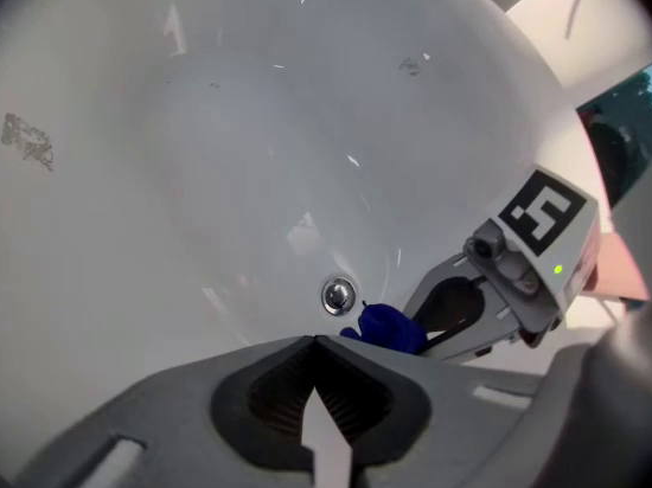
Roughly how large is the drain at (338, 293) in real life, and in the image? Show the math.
True size ≈ 6.9 cm
Edges: (338, 277), (338, 315)
Size in the image = 315 - 277 = 38 px
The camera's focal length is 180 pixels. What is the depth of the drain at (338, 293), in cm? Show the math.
Distance from the camera = focal length × true size / size in the image = 180 × 6.9 / 38 = 32.7 cm
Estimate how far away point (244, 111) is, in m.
0.303
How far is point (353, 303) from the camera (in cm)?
32.3
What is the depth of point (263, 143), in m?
0.309
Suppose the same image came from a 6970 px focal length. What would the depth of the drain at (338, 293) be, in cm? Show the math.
Distance from the camera = focal length × true size / size in the image = 6970 × 6.9 / 38 = 1265.6 cm
